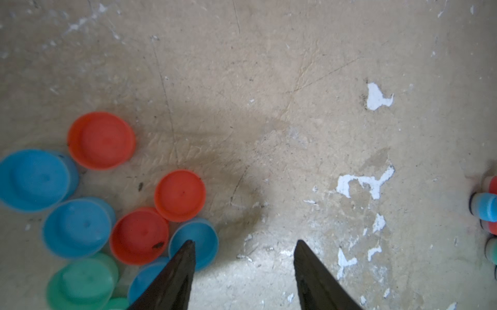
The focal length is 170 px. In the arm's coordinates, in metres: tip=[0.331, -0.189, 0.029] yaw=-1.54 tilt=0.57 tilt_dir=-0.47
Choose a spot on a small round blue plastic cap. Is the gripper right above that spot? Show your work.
Small round blue plastic cap: pixel (78, 225)
Going straight down, the gripper lands at: (238, 237)
Error right in the image: about -0.081 m
Error up in the image: about 0.018 m
Image right, in the arm's axes = (cos(yaw), sin(yaw)) = (cos(-1.54), sin(-1.54)) = (0.031, -1.000)
Image up, in the arm's axes = (-sin(yaw), cos(yaw)) = (1.000, 0.031)
Move = error right * image right + error up * image up = -0.081 * (0.031, -1.000) + 0.018 * (1.000, 0.031) = (0.015, 0.082) m
Target = tip + move = (0.331, -0.189) + (0.015, 0.082) = (0.346, -0.107) m
Distance to move = sqrt(0.015^2 + 0.082^2) = 0.083 m
Lined up (within 0.02 m)? 0.083 >= 0.02, so no
